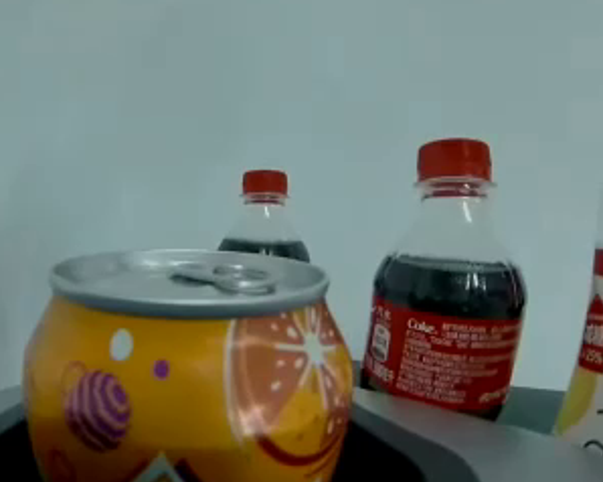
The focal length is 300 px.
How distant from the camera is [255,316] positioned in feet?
0.219

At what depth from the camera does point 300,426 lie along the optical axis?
6.9 cm

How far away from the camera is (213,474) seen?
0.190 ft

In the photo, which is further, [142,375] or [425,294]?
[425,294]

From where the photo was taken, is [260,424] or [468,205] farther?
[468,205]

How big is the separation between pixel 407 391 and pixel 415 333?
2.2 centimetres

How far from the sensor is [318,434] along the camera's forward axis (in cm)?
7.4

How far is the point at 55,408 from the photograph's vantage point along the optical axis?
4.8 centimetres

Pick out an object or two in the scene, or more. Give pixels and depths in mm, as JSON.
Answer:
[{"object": "orange can", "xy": [187, 424], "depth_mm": 55}]

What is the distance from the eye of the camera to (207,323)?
60mm

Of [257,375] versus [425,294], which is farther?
[425,294]

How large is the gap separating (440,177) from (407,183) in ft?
0.779

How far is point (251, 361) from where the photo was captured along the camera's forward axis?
6.3 centimetres

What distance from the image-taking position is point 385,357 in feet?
0.394

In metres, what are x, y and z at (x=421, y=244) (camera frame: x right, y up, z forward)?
(0.047, -0.001, 0.124)

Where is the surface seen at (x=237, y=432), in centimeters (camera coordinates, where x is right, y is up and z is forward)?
(-1.1, -4.1, 5.9)

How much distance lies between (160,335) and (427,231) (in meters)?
0.106
